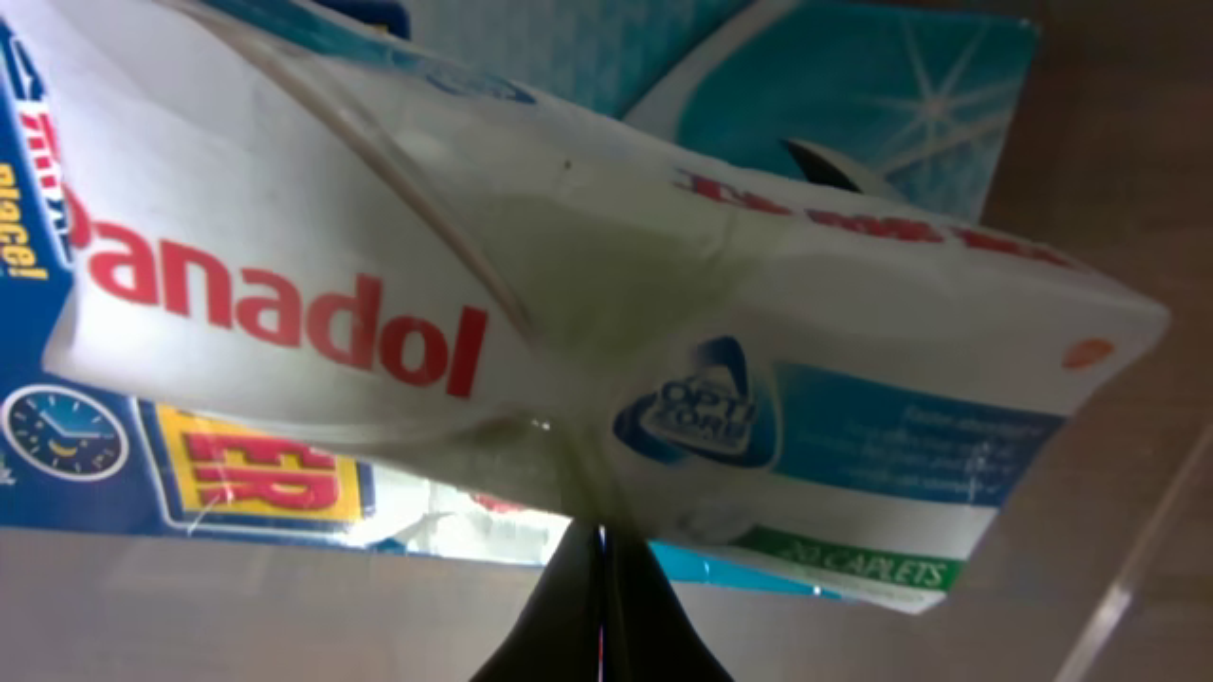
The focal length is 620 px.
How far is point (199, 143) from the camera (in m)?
0.062
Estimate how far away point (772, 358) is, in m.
0.074
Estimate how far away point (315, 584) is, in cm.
16.1
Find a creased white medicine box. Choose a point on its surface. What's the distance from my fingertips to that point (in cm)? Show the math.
Where the fingertips would meet: pixel (599, 564), depth: about 9.5 cm
Creased white medicine box: pixel (567, 324), depth: about 7.3 cm
Forward = object depth - fingertip depth = 7.3 - 9.5 = -2.2 cm
Right of the fingertips: about -0.4 cm
Down from the fingertips: about -3.6 cm
Distance = sqrt(forward^2 + right^2 + down^2) = sqrt((-2.2)^2 + (-0.4)^2 + (-3.6)^2) = 4.2 cm
